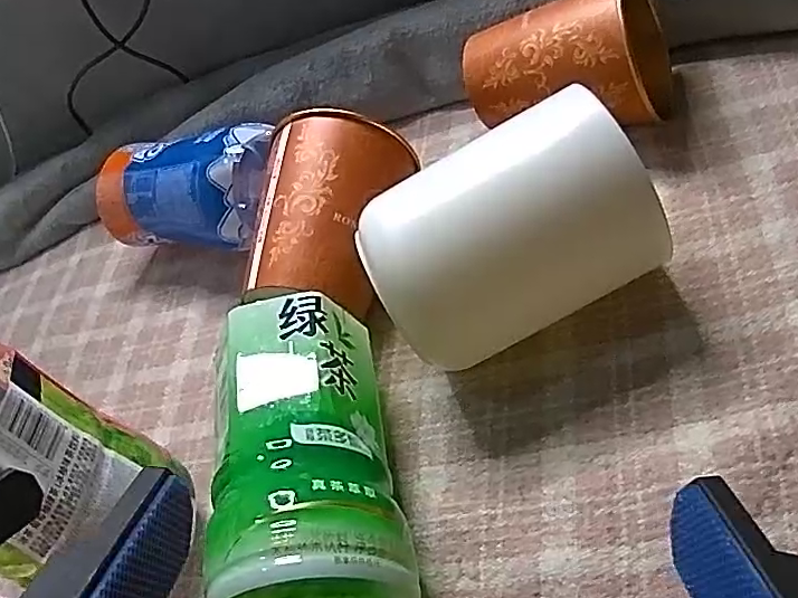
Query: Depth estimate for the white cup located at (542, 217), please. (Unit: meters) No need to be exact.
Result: The white cup located at (542, 217) sits 0.21 m from the camera.
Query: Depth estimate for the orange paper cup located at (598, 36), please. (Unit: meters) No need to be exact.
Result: The orange paper cup located at (598, 36) sits 0.26 m from the camera.
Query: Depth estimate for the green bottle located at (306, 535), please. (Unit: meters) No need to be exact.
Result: The green bottle located at (306, 535) sits 0.17 m from the camera.
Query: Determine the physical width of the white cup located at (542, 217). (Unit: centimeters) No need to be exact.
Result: The white cup located at (542, 217) has a width of 7 cm.
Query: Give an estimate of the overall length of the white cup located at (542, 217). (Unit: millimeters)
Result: The estimate for the length of the white cup located at (542, 217) is 95 mm.
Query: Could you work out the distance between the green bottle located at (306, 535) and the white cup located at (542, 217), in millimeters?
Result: The real-world distance between the green bottle located at (306, 535) and the white cup located at (542, 217) is approximately 119 mm.
